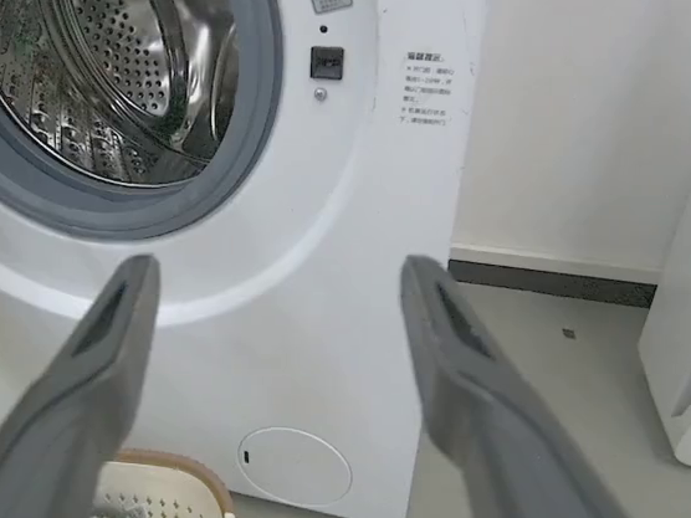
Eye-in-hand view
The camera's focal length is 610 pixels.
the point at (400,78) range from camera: 38.4 centimeters
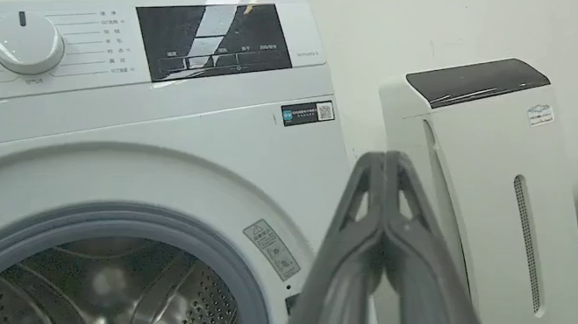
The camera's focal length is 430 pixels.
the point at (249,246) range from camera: 51.9 centimeters
